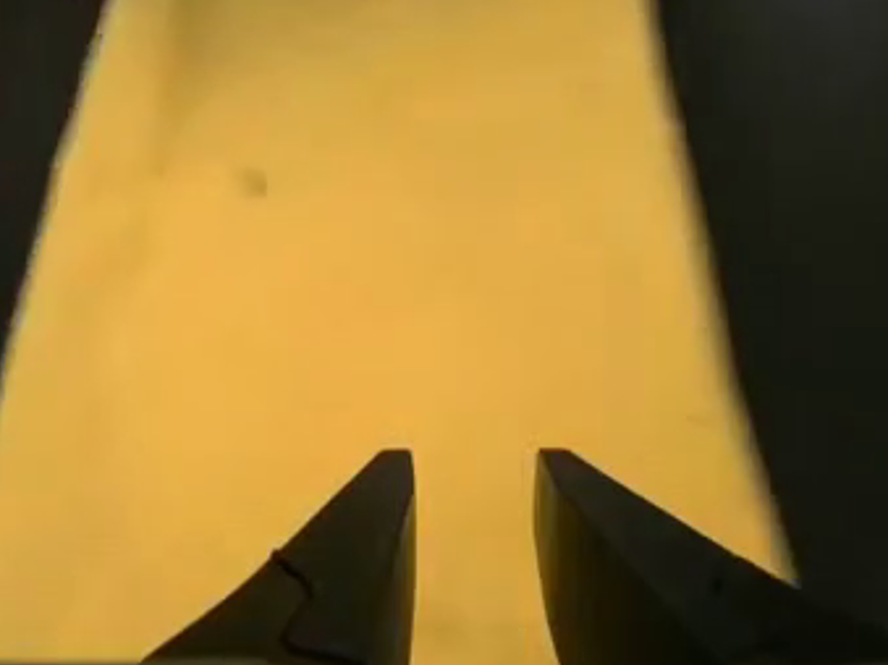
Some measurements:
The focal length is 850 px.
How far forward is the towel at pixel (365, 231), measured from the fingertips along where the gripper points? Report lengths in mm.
~170 millimeters

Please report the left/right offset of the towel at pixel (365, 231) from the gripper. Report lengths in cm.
left: 2.2 centimeters

